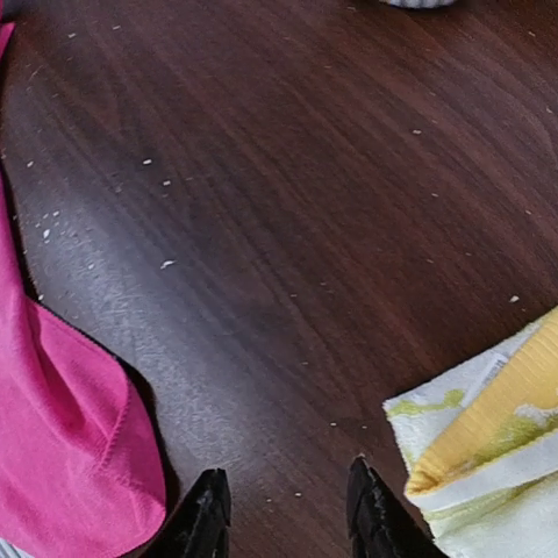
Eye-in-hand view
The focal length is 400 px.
Are my jaws positioned on the left of the pink cloth @ x=33, y=419?
(A) Yes (B) No
Answer:
(B)
The towel @ x=523, y=446 is the target. Which way does the pink cloth @ x=33, y=419 have to move in the image to reach it, right or left?
(A) left (B) right
Answer:
(B)
If the gripper picked up the towel @ x=523, y=446, would it bring it closer to the camera or farther from the camera to place it at the pink cloth @ x=33, y=419?
(A) farther (B) closer
Answer:
(A)
